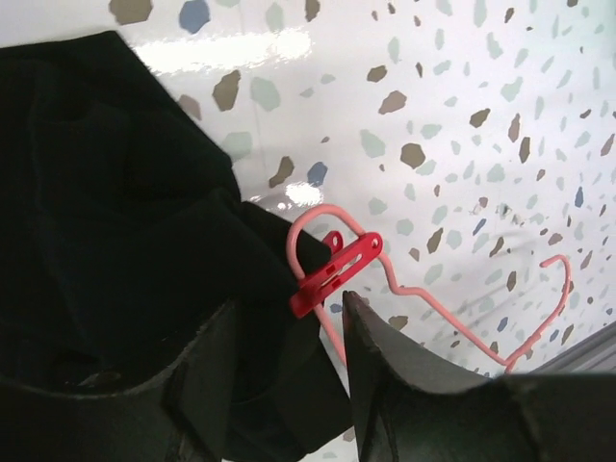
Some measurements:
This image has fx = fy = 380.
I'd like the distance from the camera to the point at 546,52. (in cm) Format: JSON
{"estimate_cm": 27.5}
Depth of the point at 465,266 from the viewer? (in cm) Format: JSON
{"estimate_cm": 30.7}
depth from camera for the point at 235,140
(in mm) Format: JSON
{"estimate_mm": 195}
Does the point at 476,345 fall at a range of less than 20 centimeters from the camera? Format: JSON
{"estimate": false}
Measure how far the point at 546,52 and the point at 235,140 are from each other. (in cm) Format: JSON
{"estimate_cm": 24.3}
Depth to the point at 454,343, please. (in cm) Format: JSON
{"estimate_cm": 33.2}
